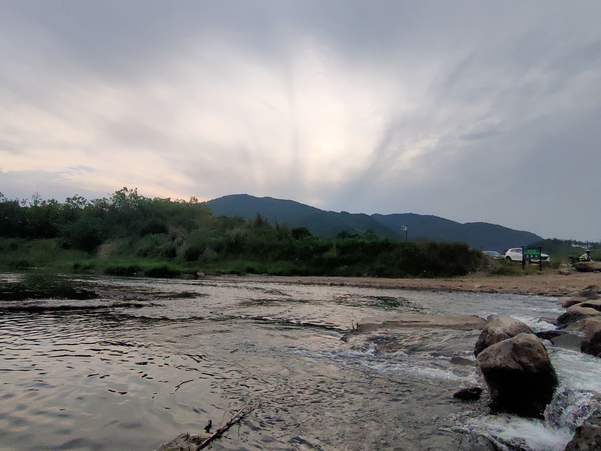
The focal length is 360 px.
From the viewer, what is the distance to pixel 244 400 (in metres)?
4.59

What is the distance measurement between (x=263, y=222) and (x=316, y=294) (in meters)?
28.2

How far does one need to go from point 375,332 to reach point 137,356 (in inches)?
199

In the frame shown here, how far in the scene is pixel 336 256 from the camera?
35691 millimetres

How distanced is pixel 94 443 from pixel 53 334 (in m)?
5.41

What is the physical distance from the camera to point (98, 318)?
9784mm

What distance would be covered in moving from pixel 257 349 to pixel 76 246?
5186 cm

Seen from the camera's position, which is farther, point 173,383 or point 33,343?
point 33,343

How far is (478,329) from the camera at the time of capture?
338 inches

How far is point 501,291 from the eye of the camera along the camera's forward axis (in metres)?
21.8

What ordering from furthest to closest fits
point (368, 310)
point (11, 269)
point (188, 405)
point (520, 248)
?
1. point (520, 248)
2. point (11, 269)
3. point (368, 310)
4. point (188, 405)

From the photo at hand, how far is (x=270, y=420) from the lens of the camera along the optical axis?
159 inches

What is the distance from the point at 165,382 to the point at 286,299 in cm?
1189

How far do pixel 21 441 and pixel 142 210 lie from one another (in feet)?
178

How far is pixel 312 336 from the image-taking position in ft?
28.6

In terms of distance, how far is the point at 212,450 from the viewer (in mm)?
3261

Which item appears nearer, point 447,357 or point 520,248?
point 447,357

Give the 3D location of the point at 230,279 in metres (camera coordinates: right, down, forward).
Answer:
(-6.18, 4.72, 31.33)

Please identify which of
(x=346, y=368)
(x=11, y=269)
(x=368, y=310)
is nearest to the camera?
(x=346, y=368)

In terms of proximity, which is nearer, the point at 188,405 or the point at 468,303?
the point at 188,405

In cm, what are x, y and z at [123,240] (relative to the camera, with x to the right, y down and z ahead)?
(-2452, 207, 4872)

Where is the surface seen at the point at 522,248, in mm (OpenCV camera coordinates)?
(20918, 2257, 35168)

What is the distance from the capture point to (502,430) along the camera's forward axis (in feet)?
13.0
